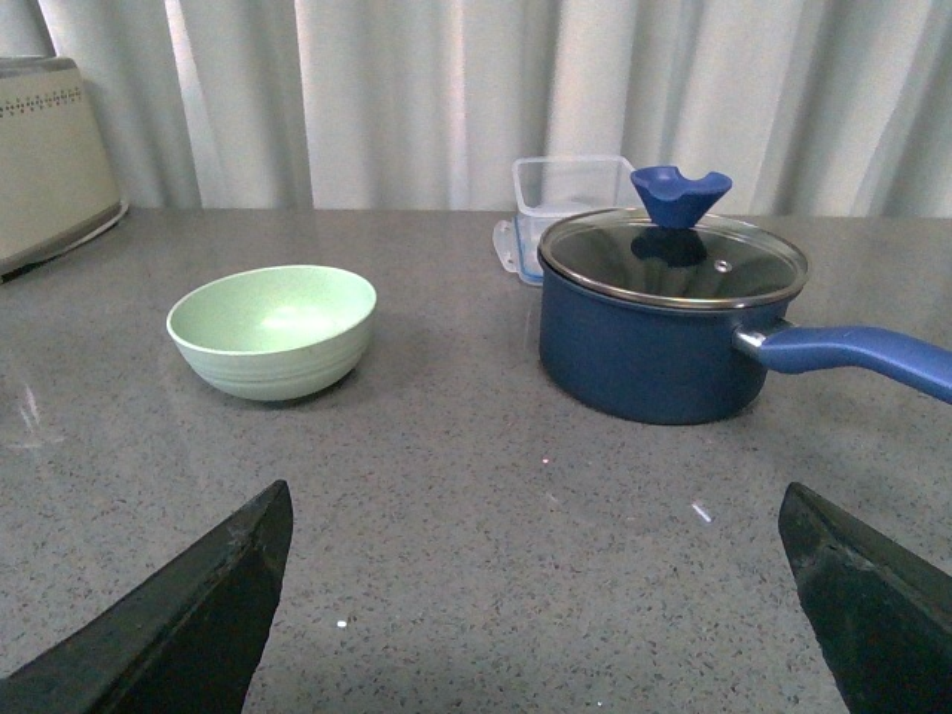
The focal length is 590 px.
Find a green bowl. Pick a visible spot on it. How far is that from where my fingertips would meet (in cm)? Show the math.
Where the fingertips would meet: at (523, 497), depth: about 10.0 cm
Green bowl: at (271, 332), depth: about 44.7 cm
Forward = object depth - fingertip depth = 44.7 - 10.0 = 34.7 cm
Right of the fingertips: about -16.3 cm
Down from the fingertips: about -4.6 cm
Total distance = sqrt(forward^2 + right^2 + down^2) = sqrt(34.7^2 + (-16.3)^2 + (-4.6)^2) = 38.6 cm
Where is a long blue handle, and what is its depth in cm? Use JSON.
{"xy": [848, 359], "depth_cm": 28.2}
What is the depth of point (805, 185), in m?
0.776
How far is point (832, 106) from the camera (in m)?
0.723
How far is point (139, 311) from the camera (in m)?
0.512
